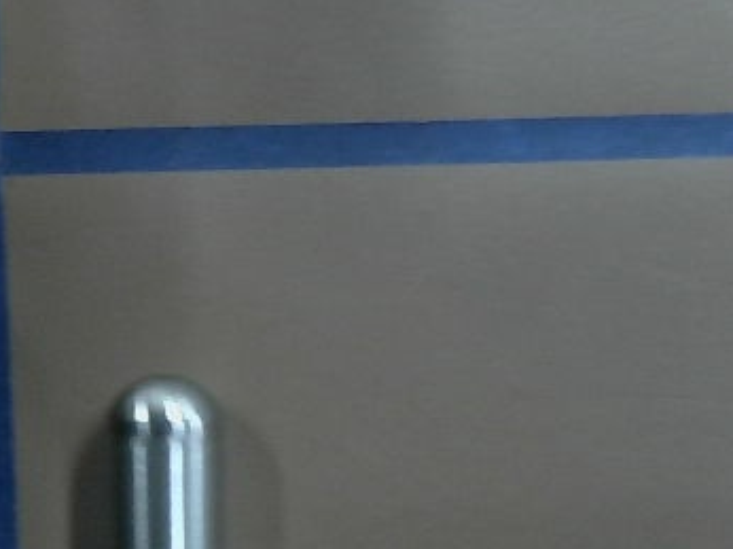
Query: distance from camera to pixel column 481, row 505 in m?
Result: About 0.207 m.
Query: How far off is pixel column 350, row 92 from pixel column 560, row 509 in m?
Result: About 0.099 m.
Query: How far from pixel column 270, row 363 is pixel column 575, row 329 in m?
Result: About 0.065 m.
Query: Measure the straight-line distance from pixel column 481, row 505 to pixel column 397, row 62. I need it in m.
Result: About 0.096 m.
Query: distance camera pixel column 575, row 329
I need it in m.
Result: About 0.208 m.
Query: Estimate the distance from the camera to pixel column 397, row 62. I need it in m.
Result: About 0.211 m.
